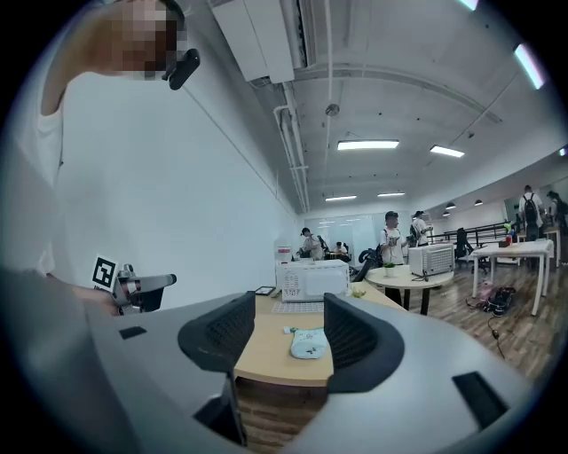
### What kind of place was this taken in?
A large indoor workspace

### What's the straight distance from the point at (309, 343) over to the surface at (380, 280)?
1.07 meters.

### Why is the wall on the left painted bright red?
It isn't red; it's white.

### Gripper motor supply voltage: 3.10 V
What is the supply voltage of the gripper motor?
3.10 V

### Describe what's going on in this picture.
A gripper with two dark, ridged fingers is held over a light wooden table with a small pale blue item and a white box-shaped appliance on it. Someone stands close by on the left, near a second device carrying a black and white square marker. Behind the table is a large bright room where several people are standing around other tables.

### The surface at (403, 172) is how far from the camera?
4.08 meters.

